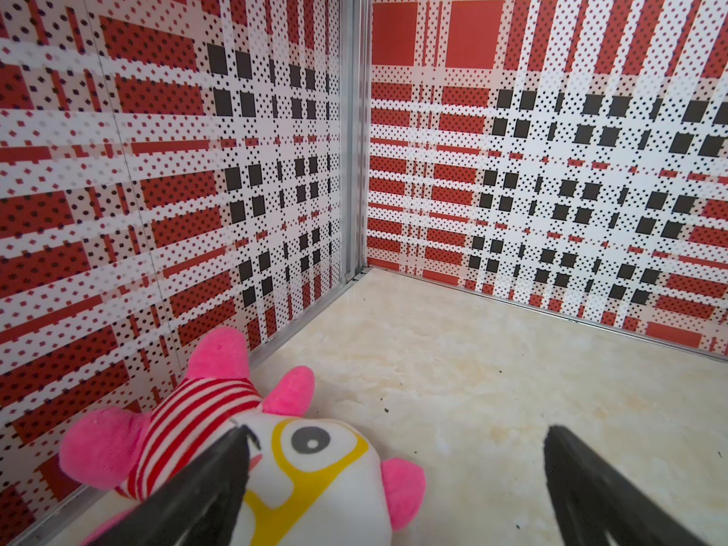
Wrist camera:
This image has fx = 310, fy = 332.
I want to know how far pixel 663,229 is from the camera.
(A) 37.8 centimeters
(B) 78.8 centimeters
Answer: A
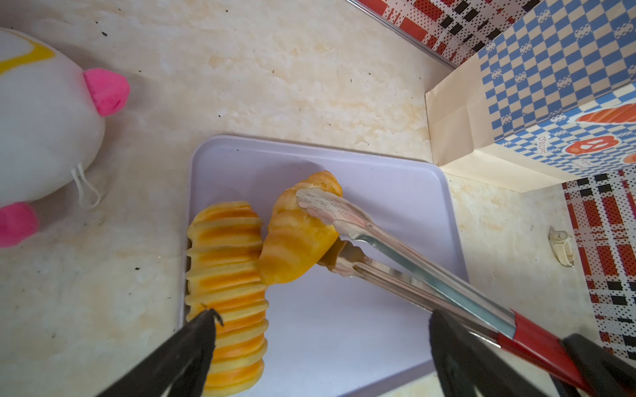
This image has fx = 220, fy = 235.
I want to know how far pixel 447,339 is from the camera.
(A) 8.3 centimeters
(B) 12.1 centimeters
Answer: A
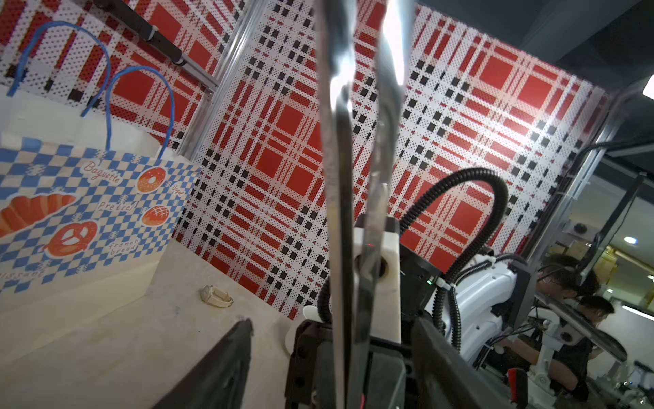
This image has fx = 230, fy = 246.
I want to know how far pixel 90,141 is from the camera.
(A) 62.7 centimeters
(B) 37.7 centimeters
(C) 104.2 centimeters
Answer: B
